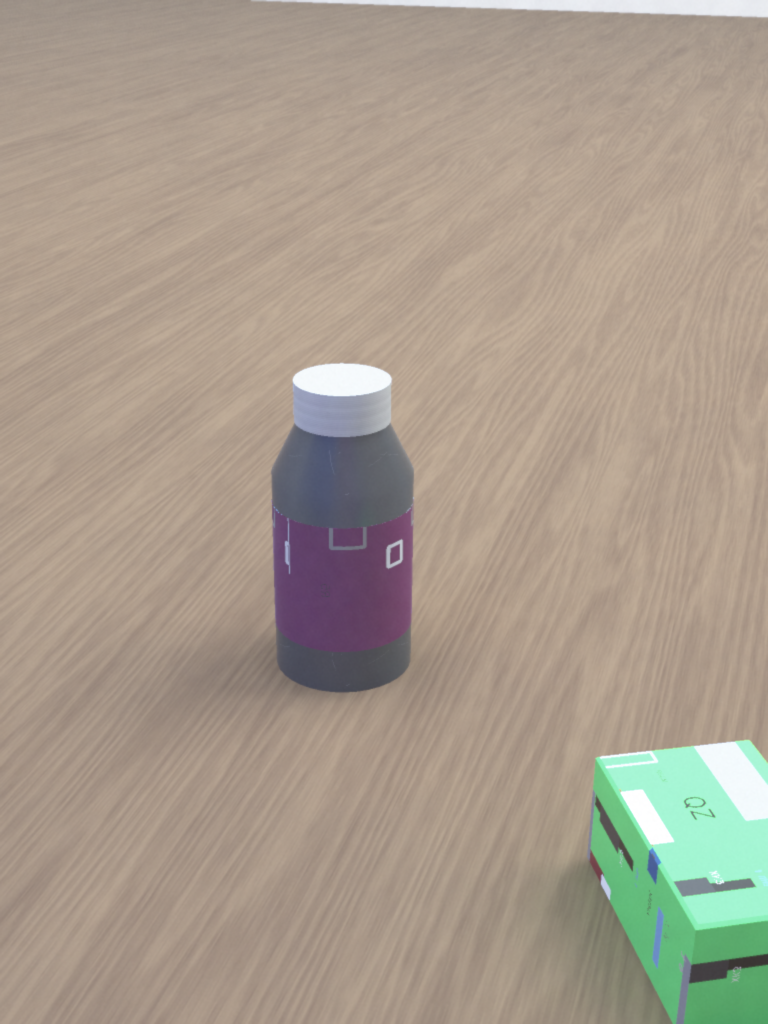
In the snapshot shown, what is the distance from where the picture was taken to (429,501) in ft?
1.887

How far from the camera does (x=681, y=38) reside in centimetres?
234.0

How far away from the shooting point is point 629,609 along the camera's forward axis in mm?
490

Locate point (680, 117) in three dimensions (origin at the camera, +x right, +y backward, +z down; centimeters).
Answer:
(33.3, -153.8, -44.3)

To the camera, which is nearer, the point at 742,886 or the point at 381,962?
the point at 742,886

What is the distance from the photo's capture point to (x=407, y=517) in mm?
427

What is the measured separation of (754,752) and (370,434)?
14.5cm

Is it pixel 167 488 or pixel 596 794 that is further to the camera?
pixel 167 488

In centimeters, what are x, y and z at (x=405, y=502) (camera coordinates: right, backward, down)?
(0.7, -42.4, -0.3)

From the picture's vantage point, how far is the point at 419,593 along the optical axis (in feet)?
1.642

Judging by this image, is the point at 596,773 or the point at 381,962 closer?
the point at 381,962

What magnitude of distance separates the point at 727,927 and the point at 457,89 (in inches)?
61.83

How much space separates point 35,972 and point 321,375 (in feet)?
0.624

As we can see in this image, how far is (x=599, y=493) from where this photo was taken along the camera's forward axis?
22.99 inches

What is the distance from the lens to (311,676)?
0.439 meters

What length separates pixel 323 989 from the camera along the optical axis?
32.1 centimetres

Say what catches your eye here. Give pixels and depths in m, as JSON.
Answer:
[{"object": "bottle", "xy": [342, 534], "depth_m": 0.415}]

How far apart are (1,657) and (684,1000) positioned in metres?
0.255
